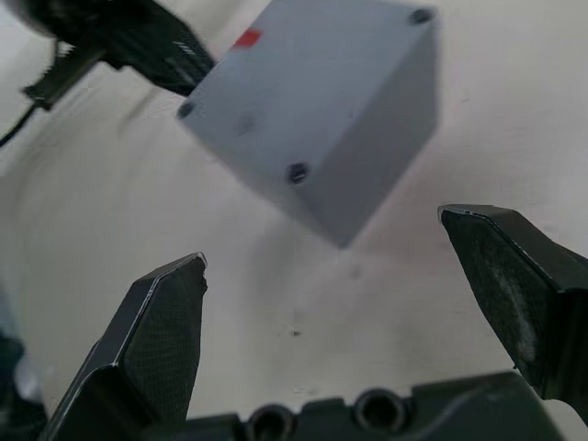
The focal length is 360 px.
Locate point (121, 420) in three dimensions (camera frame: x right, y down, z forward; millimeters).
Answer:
(-32, 36, 63)

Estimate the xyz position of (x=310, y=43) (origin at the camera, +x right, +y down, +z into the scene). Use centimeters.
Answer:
(0.5, -6.4, 12.7)

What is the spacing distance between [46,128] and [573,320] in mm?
315

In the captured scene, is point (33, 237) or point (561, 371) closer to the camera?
point (561, 371)

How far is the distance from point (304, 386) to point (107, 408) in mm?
85

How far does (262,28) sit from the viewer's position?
13.7 cm

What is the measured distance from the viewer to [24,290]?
7.51 inches

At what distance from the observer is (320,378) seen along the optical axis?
13.3 centimetres

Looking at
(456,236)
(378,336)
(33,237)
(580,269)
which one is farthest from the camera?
(33,237)

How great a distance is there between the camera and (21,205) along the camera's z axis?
223mm

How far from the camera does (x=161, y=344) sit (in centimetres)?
7.2

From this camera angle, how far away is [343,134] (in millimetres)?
107

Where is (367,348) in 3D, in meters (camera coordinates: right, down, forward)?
(0.027, 0.048, 0.133)

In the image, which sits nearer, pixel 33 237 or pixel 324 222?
pixel 324 222

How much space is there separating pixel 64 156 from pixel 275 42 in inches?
7.20

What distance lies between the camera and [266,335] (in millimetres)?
145

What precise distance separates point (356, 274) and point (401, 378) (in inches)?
1.67

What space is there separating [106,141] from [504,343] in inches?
9.64

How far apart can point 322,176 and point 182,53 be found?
0.104m

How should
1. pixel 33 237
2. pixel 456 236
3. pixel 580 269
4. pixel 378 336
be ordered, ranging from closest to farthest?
pixel 580 269 < pixel 456 236 < pixel 378 336 < pixel 33 237

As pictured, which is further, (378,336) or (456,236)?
(378,336)

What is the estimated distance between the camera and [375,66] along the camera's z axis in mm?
114

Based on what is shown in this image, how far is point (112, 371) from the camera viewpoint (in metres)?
0.060
